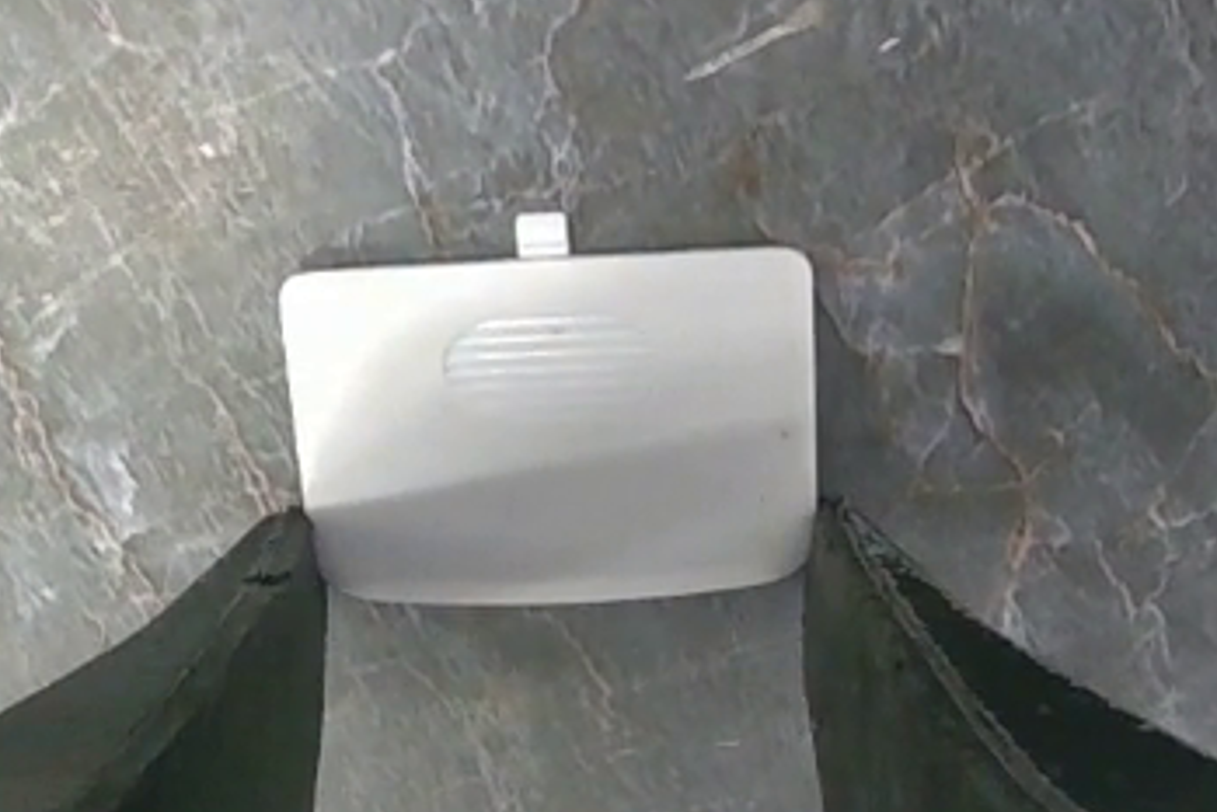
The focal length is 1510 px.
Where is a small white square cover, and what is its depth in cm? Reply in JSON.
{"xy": [552, 406], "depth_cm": 14.0}
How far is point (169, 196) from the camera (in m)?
0.14
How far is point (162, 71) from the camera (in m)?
0.13
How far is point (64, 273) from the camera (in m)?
0.14
